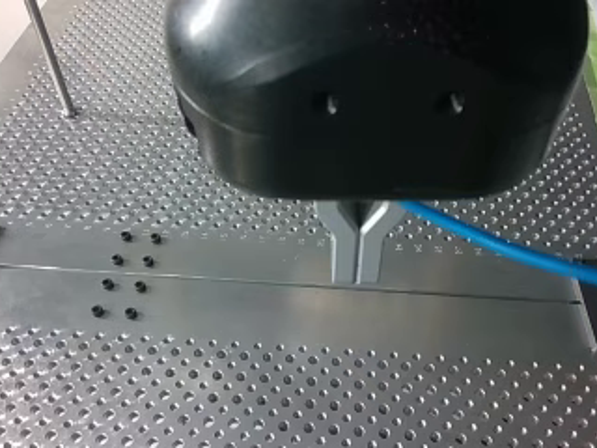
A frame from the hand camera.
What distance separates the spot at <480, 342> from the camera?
That's 49.9 centimetres.
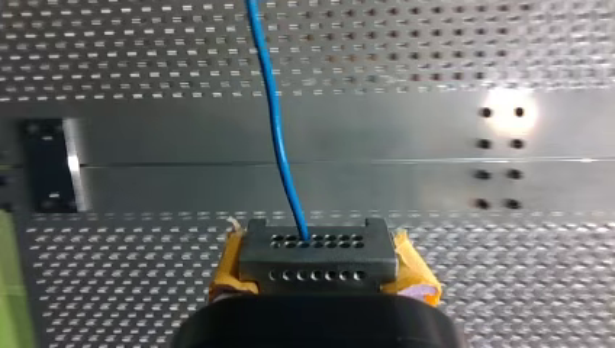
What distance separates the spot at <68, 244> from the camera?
That's 47.7 centimetres.
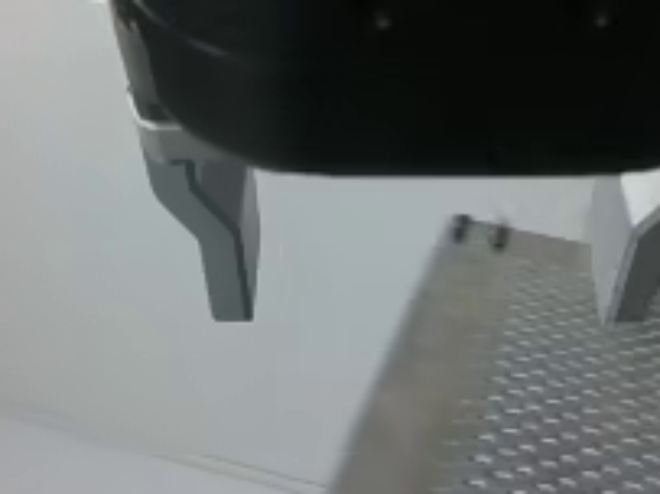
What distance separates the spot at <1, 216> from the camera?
That's 145.1 centimetres.
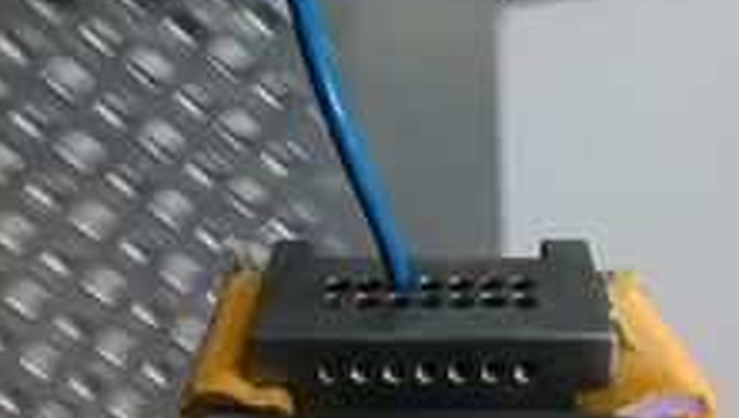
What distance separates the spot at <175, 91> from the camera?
That's 26.0 centimetres.
